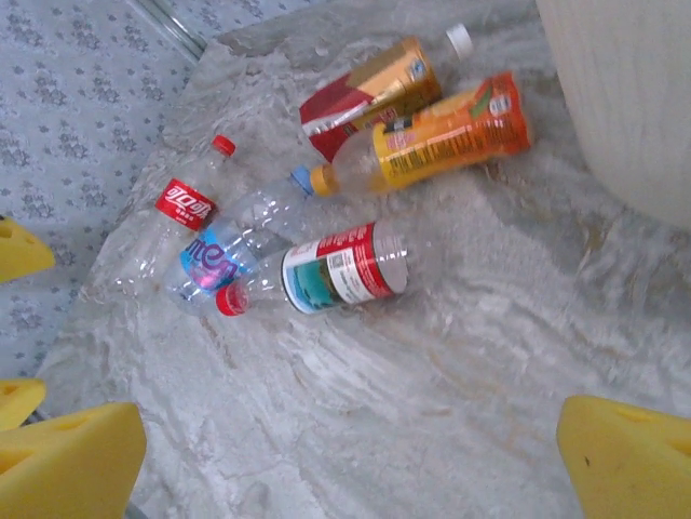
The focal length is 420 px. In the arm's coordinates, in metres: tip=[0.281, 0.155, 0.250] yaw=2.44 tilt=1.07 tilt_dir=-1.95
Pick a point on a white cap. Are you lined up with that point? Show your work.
White cap: pixel (459, 37)
Going straight down, the gripper lands at: (537, 475)
Offset right in the picture ≈ 0.028 m (as if seen from straight overhead; perspective puts the point's pixel left of the landing spot)
Offset up in the picture ≈ 0.359 m
Picture right, in the arm's axes = (cos(yaw), sin(yaw)) = (cos(2.44), sin(2.44)) = (-0.764, 0.645)
Picture up, in the arm's axes = (-sin(yaw), cos(yaw)) = (-0.645, -0.764)
Move = offset right × picture right + offset up × picture up = 0.028 × (-0.764, 0.645) + 0.359 × (-0.645, -0.764) = (-0.253, -0.256) m
Goal = tip + move = (0.281, 0.155) + (-0.253, -0.256) = (0.028, -0.101) m
Length of the move = √((-0.253)² + (-0.256)²) = 0.360 m
Lined up (within 0.02 m)? 0.360 ≥ 0.02, so no
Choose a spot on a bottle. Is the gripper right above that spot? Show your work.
Bottle: pixel (382, 258)
Going straight down, the gripper lands at: (537, 475)
Offset right in the picture ≈ -0.068 m
Offset up in the picture ≈ 0.150 m
Picture right, in the arm's axes = (cos(yaw), sin(yaw)) = (cos(2.44), sin(2.44)) = (-0.764, 0.645)
Picture up, in the arm's axes = (-sin(yaw), cos(yaw)) = (-0.645, -0.764)
Move = offset right × picture right + offset up × picture up = -0.068 × (-0.764, 0.645) + 0.150 × (-0.645, -0.764) = (-0.045, -0.158) m
Goal = tip + move = (0.281, 0.155) + (-0.045, -0.158) = (0.236, -0.003) m
Length of the move = √((-0.045)² + (-0.158)²) = 0.164 m
Lined up (within 0.02 m)? 0.164 ≥ 0.02, so no
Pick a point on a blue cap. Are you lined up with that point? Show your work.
Blue cap: pixel (300, 173)
Going straight down, the gripper lands at: (537, 475)
Offset right in the picture ≈ -0.154 m
Offset up in the picture ≈ 0.282 m
Picture right, in the arm's axes = (cos(yaw), sin(yaw)) = (cos(2.44), sin(2.44)) = (-0.764, 0.645)
Picture up, in the arm's axes = (-sin(yaw), cos(yaw)) = (-0.645, -0.764)
Move = offset right × picture right + offset up × picture up = -0.154 × (-0.764, 0.645) + 0.282 × (-0.645, -0.764) = (-0.064, -0.315) m
Goal = tip + move = (0.281, 0.155) + (-0.064, -0.315) = (0.217, -0.160) m
Length of the move = √((-0.064)² + (-0.315)²) = 0.321 m
Lined up (within 0.02 m)? 0.321 ≥ 0.02, so no
